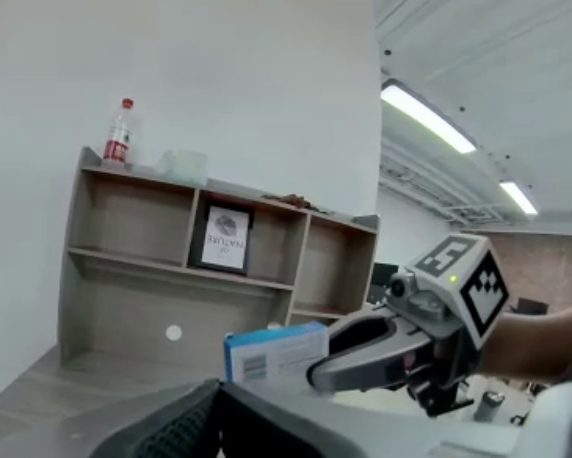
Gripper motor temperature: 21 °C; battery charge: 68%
Which is closest to the camera between the point located at 116,132 and the box located at 273,353? Tell me briefly.
Closer: the box
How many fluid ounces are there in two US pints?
Two US pints make 32 US fluid ounces.
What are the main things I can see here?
There's a shelf unit with a framed print and a red-capped bottle, a blue and white box, a gripper with marker patterns on it, and ceiling lights.
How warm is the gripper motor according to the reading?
The gripper motor is at 21 °C.
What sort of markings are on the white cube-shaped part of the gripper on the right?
It has black-and-white square patterns that look like fiducial markers.
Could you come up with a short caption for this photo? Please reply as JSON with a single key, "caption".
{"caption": "A gripper holds a blue and white box in front of a wooden shelf unit"}
